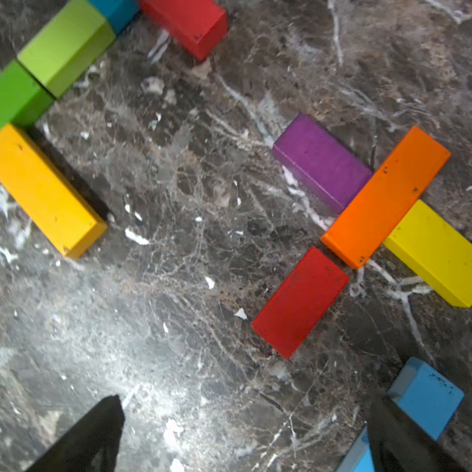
From the wrist camera view, is the red block at (298, 302) on the gripper's left side? -> No
Sideways and up-down adjustment to point the claw at the dark green block at (2, 101) in centimeters? Positive means left and down. -> [16.1, -9.0]
The light blue block at (424, 395) - right of the hand or not? -> Yes
In your own frame, how far and which ways do you need to move to touch the lime block at (67, 46) in centimeters? Count left and down and forward as positive. -> [11.9, -12.1, 16.2]
Is the purple block at (320, 162) found on the right side of the jaws from the camera's view? -> Yes
Compute the lateral displacement of the yellow block at (441, 251) from the center of the fingertips. [centimeters] Positive means left. -> -12.0
